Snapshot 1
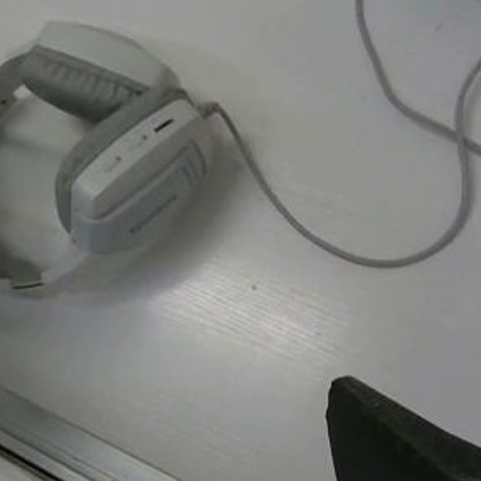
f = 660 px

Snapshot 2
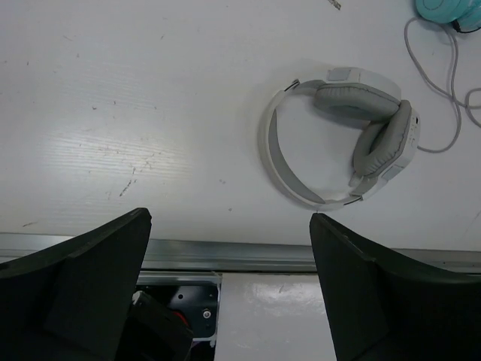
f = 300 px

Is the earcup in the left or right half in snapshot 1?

Left

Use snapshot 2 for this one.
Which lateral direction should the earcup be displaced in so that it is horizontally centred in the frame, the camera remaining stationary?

Left

